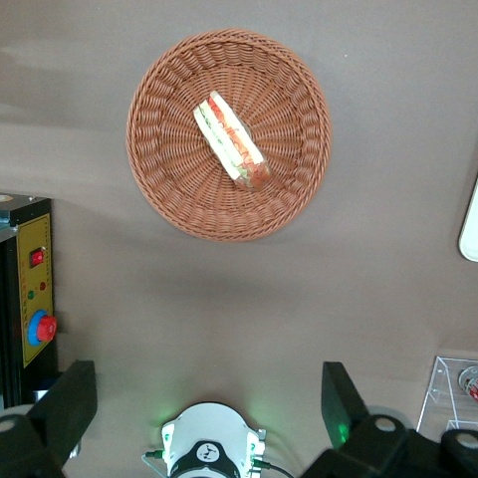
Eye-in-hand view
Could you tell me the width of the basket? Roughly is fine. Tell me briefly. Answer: Roughly 29 cm.
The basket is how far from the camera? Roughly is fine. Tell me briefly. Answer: Depth: 57 cm.
